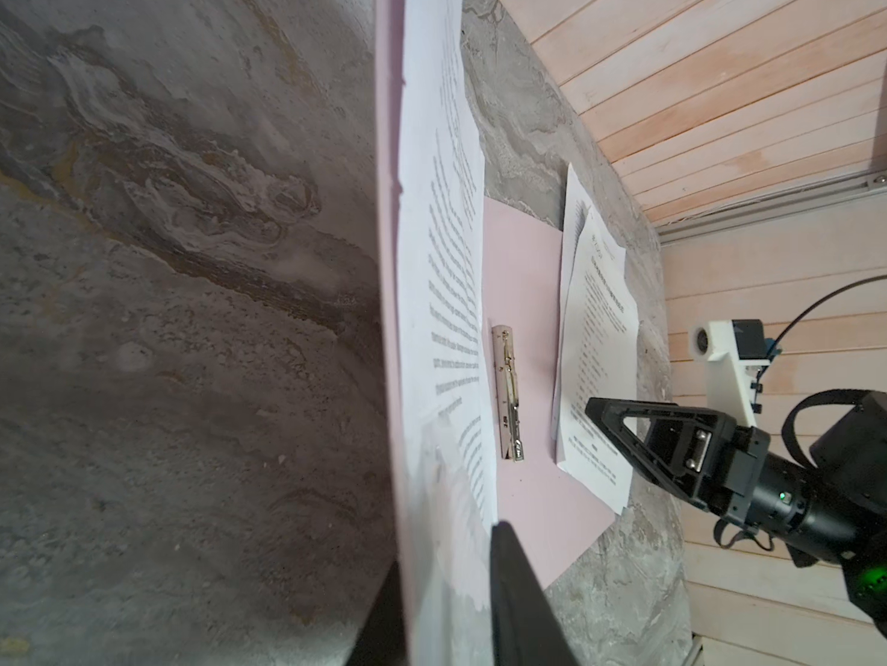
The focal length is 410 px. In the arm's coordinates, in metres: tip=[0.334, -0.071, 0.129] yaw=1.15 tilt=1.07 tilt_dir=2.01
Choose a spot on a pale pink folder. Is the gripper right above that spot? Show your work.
Pale pink folder: at (556, 516)
Going straight down, the gripper lands at: (236, 500)
Error right in the image ≈ 0.285 m
Error up in the image ≈ -0.046 m
Image right, in the arm's axes = (cos(yaw), sin(yaw)) = (cos(1.15), sin(1.15)) = (0.408, 0.913)
Image up, in the arm's axes = (-sin(yaw), cos(yaw)) = (-0.913, 0.408)
Move = error right × image right + error up × image up = 0.285 × (0.408, 0.913) + (-0.046) × (-0.913, 0.408) = (0.158, 0.241) m
New position = tip + move = (0.334, -0.071) + (0.158, 0.241) = (0.492, 0.170) m
Distance to move = √(0.158² + 0.241²) = 0.288 m
Lined up (within 0.02 m)? 0.288 ≥ 0.02, so no
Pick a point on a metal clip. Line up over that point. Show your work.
Metal clip: at (504, 336)
Going straight down, the gripper lands at: (236, 500)
Error right in the image ≈ 0.194 m
Error up in the image ≈ 0.095 m
Image right, in the arm's axes = (cos(yaw), sin(yaw)) = (cos(1.15), sin(1.15)) = (0.408, 0.913)
Image up, in the arm's axes = (-sin(yaw), cos(yaw)) = (-0.913, 0.408)
Move = error right × image right + error up × image up = 0.194 × (0.408, 0.913) + 0.095 × (-0.913, 0.408) = (-0.008, 0.216) m
New position = tip + move = (0.334, -0.071) + (-0.008, 0.216) = (0.326, 0.145) m
Distance to move = √((-0.008)² + 0.216²) = 0.216 m
Lined up before moving (within 0.02 m)? 0.216 ≥ 0.02, so no
